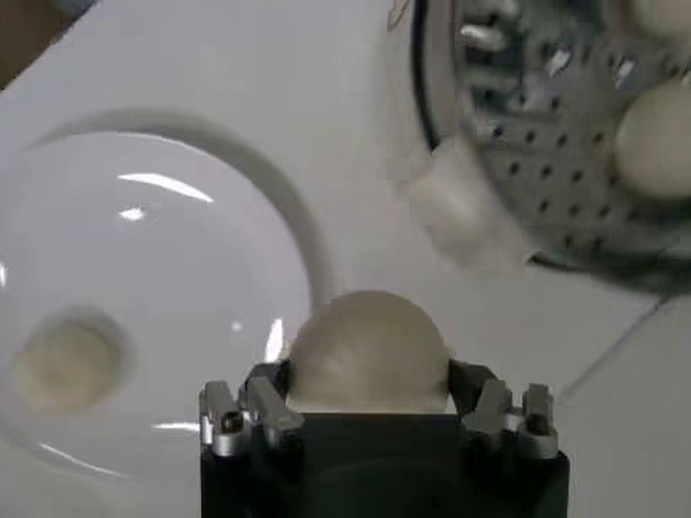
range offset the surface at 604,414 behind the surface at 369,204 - 7.6 cm
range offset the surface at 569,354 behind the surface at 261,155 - 8.2 cm
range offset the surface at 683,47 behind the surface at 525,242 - 5.9 cm
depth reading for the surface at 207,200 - 42.0 cm
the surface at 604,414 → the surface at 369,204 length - 36.8 cm
